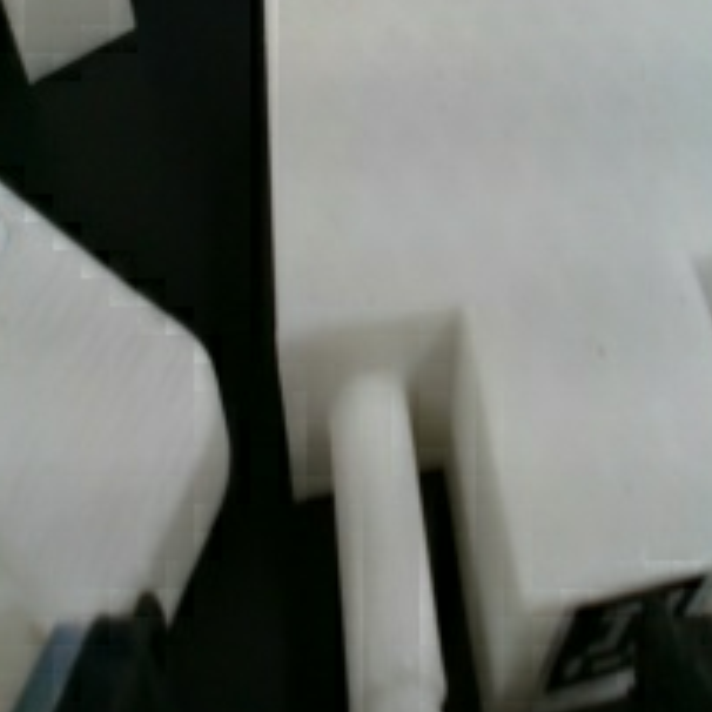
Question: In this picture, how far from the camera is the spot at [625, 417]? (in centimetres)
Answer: 8.3 cm

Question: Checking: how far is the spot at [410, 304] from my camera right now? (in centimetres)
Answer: 9.1 cm

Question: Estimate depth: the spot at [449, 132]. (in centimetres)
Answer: 10.5 cm

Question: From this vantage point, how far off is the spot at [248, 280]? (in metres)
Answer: 0.130 m

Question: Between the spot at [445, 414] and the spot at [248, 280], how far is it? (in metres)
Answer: 0.053 m

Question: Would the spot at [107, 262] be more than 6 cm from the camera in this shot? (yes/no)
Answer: Yes

